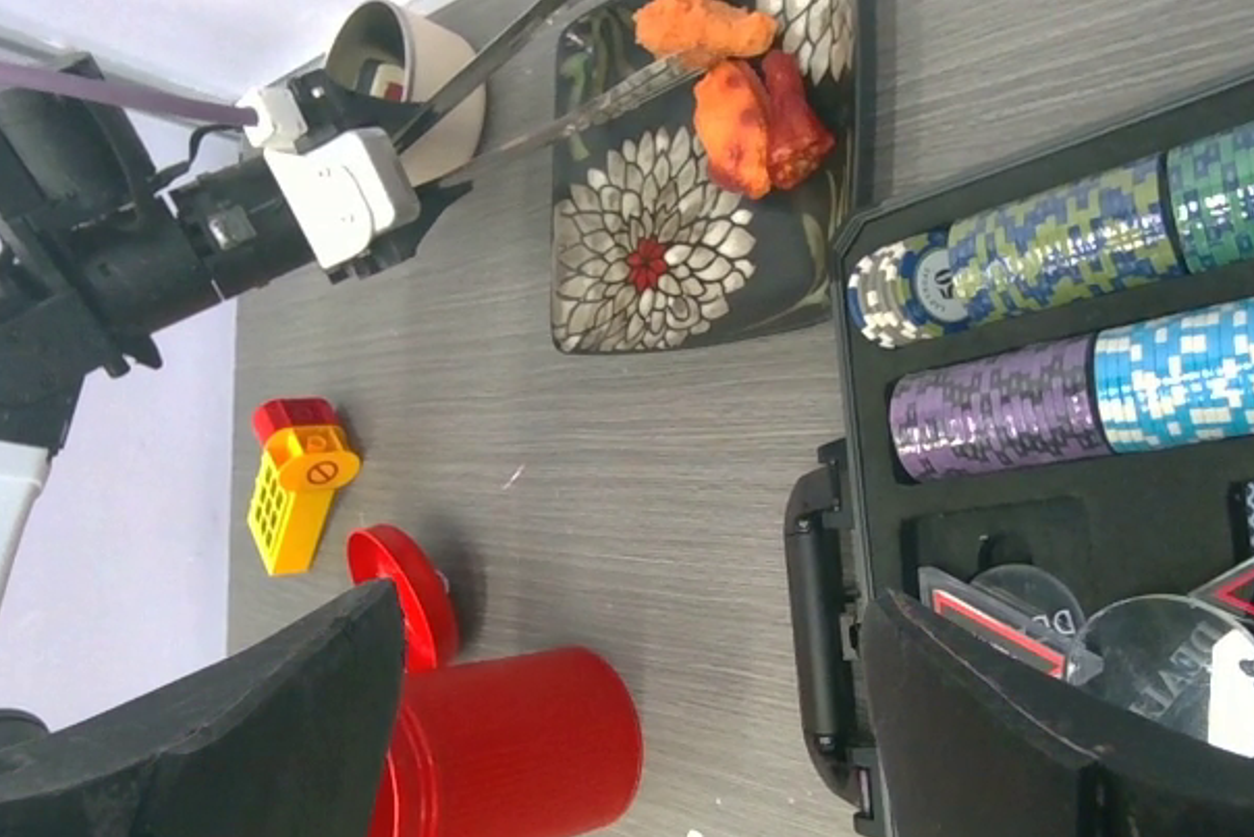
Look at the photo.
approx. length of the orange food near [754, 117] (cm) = 6
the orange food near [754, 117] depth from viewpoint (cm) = 41
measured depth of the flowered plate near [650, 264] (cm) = 48
